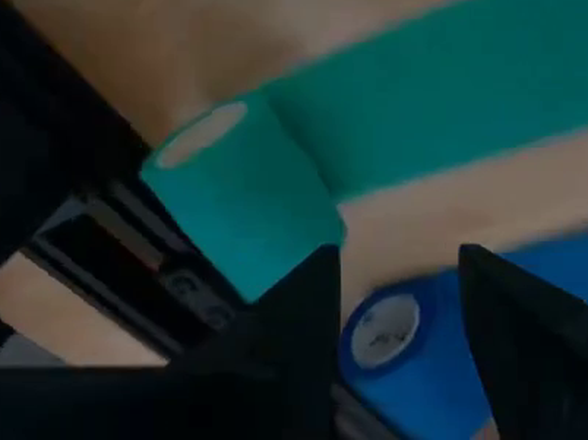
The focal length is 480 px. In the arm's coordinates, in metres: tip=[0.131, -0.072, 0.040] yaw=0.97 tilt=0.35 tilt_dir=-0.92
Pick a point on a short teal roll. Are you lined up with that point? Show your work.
Short teal roll: pixel (245, 196)
Going straight down, the gripper lands at: (406, 139)
Error right in the picture ≈ -0.042 m
Error up in the picture ≈ 0.000 m
Picture right, in the arm's axes = (cos(yaw), sin(yaw)) = (cos(0.97), sin(0.97)) = (0.565, 0.825)
Picture up, in the arm's axes = (-sin(yaw), cos(yaw)) = (-0.825, 0.565)
Move = error right * picture right + error up * picture up = -0.042 * (0.565, 0.825) + 0.000 * (-0.825, 0.565) = (-0.024, -0.035) m
Goal = tip + move = (0.131, -0.072) + (-0.024, -0.035) = (0.107, -0.107) m
Length of the move = sqrt((-0.024)^2 + (-0.035)^2) = 0.042 m
Lined up (within 0.02 m)? 0.042 >= 0.02, so no
